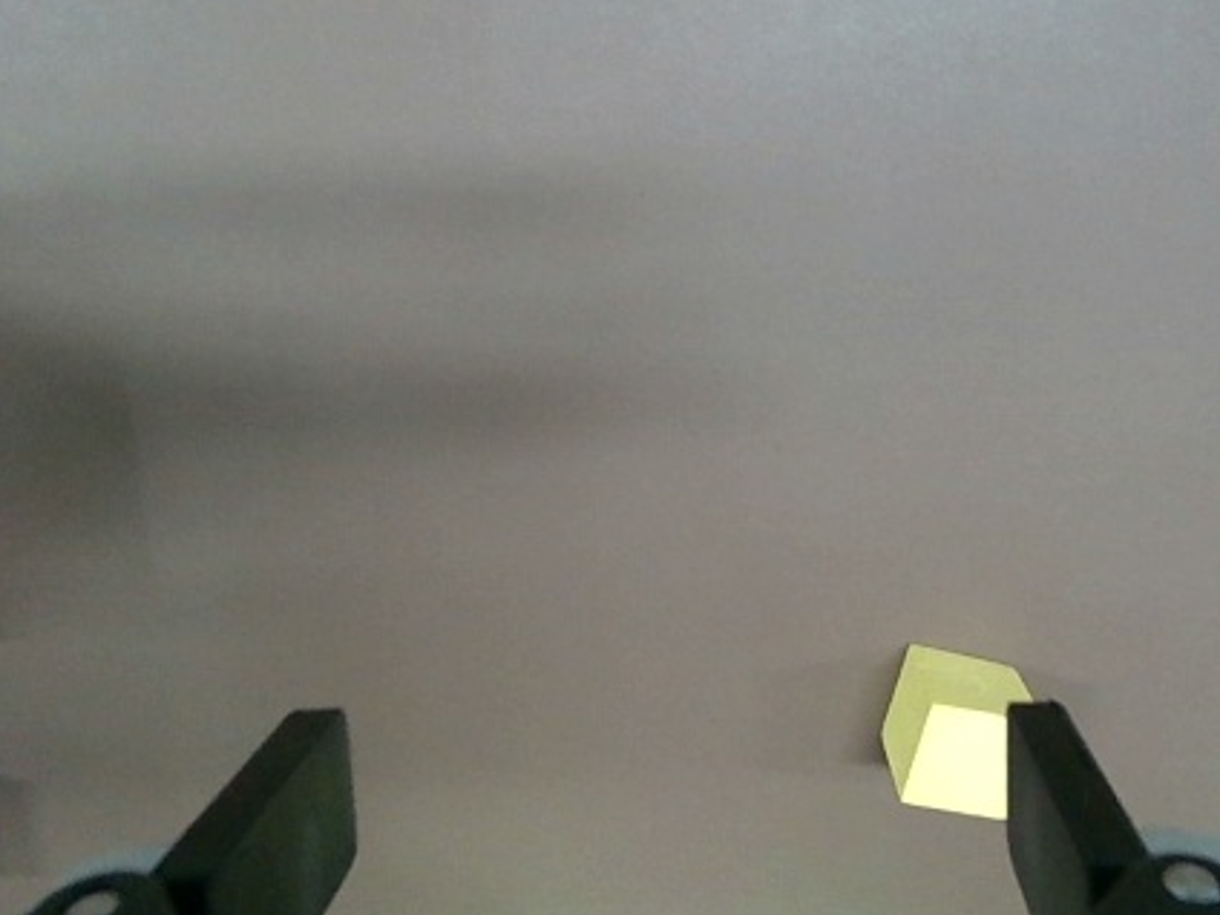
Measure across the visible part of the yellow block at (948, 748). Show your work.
Physical span ~ 8.1 cm
Endpoints: (935, 811), (969, 656)
Span in pixels = sqrt((969 - 935)**2 + (811 - 656)**2) = 159 px
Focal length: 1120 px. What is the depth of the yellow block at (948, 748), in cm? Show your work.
Distance = focal length * physical span / span in pixels = 1120 * 8.1 / 159 = 57.1 cm
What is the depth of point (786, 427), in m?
0.58
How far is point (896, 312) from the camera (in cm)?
56.6
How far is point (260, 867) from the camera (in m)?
0.12
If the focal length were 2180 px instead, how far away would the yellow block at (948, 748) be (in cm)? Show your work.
Distance = focal length * physical span / span in pixels = 2180 * 8.1 / 159 = 111.1 cm
